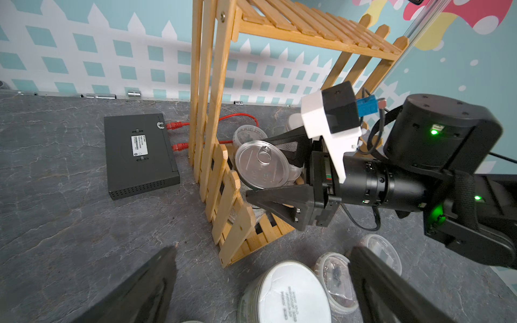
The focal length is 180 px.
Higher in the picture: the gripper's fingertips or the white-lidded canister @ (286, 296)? The gripper's fingertips.
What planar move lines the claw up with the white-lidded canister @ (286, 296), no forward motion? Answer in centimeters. 2.7 cm to the right, then 12.2 cm down.
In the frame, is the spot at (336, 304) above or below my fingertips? Below.
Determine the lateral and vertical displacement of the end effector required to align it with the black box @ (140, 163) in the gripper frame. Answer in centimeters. 20.4 cm to the left, then 6.0 cm down.
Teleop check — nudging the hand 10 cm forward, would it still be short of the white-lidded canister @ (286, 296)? No.
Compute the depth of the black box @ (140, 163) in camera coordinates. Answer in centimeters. About 30.6 cm.
